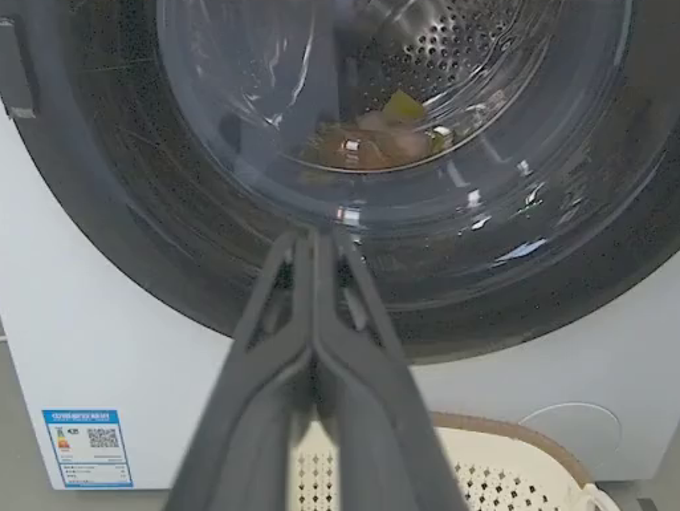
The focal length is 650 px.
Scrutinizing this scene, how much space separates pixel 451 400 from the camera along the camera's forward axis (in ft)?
1.989

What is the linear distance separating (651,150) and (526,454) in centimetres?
28.8

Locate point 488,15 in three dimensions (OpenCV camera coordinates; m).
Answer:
(0.105, -0.170, 0.449)

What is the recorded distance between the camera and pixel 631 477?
685mm

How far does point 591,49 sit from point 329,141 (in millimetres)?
201

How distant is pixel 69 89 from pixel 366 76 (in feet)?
0.680

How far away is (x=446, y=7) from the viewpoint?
0.447 meters

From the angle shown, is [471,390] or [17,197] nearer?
[17,197]

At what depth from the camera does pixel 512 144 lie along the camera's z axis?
19.48 inches

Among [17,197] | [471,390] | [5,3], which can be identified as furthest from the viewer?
[471,390]

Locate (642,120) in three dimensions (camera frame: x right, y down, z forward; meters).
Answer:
(0.200, -0.089, 0.426)

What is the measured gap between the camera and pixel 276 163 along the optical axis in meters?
0.505

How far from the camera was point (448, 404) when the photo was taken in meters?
0.606

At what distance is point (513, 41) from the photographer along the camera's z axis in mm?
458

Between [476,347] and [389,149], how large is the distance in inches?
6.52

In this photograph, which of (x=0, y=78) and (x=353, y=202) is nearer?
(x=0, y=78)

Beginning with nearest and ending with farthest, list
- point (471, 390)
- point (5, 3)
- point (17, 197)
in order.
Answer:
1. point (5, 3)
2. point (17, 197)
3. point (471, 390)

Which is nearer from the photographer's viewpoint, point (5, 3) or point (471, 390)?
point (5, 3)

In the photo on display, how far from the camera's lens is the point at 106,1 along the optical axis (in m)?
0.390

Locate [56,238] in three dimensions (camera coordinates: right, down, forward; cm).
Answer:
(-21.9, -1.3, 49.6)

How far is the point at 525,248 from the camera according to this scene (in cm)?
47.2

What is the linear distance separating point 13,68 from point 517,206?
1.158 feet

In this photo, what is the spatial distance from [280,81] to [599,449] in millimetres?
475
